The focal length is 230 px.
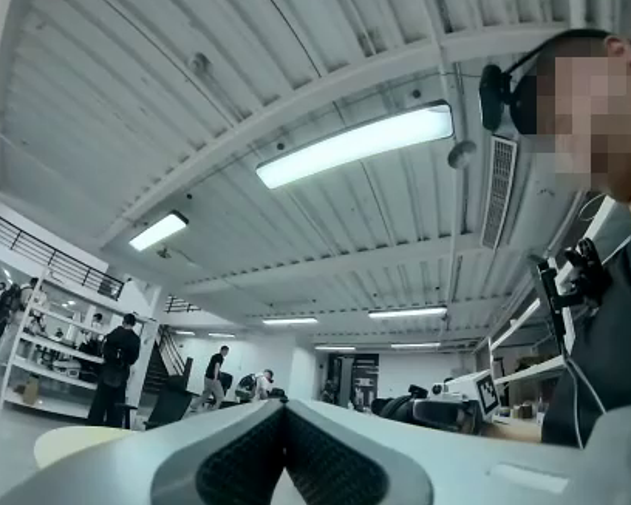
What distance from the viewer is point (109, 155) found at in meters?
1.71

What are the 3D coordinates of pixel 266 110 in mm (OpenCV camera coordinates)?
(-295, -949, 1433)

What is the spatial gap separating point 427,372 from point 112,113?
6.87m

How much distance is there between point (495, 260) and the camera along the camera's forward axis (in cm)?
275.7

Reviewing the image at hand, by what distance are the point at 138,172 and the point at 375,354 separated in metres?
6.01

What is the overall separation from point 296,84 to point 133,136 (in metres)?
1.43

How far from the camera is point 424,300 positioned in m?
3.95

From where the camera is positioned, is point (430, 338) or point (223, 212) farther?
point (430, 338)

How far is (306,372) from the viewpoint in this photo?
5.31 m

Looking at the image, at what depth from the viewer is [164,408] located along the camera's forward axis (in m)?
1.68

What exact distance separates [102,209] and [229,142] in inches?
92.12

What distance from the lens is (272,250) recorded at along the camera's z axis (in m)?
3.06

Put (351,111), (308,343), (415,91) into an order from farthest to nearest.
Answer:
(308,343), (351,111), (415,91)

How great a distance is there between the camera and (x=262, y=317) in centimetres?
518.4

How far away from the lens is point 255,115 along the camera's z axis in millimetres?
1485

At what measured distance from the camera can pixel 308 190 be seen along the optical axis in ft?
7.08

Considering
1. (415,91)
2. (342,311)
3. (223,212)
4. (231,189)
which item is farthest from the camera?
(342,311)

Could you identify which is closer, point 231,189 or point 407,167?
point 407,167

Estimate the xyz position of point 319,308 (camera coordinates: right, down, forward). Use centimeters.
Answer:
(9.3, 115.0, 476.2)

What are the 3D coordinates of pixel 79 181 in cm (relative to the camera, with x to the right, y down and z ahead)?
(-268.8, -95.3, 191.9)

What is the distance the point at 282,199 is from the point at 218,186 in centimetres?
63.0

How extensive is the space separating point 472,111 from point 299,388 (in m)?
5.70

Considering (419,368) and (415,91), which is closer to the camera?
(415,91)
